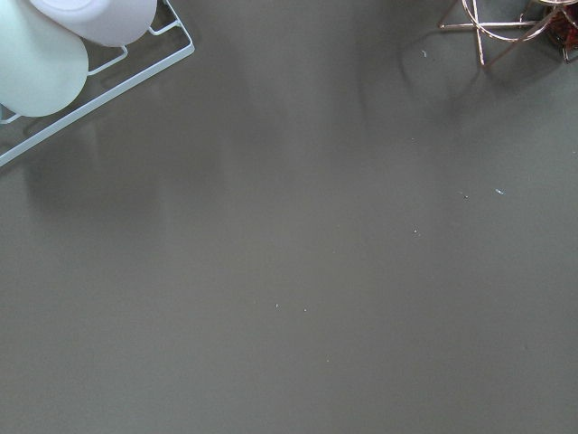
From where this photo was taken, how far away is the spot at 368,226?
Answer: 40.4 centimetres
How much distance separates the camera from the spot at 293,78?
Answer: 40.8 centimetres
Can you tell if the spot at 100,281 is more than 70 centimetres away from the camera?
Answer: no
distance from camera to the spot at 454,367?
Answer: 40.0 centimetres
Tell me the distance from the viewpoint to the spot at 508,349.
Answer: 40.4 centimetres
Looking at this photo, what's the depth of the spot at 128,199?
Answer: 39.4 centimetres
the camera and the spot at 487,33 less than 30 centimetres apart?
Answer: no
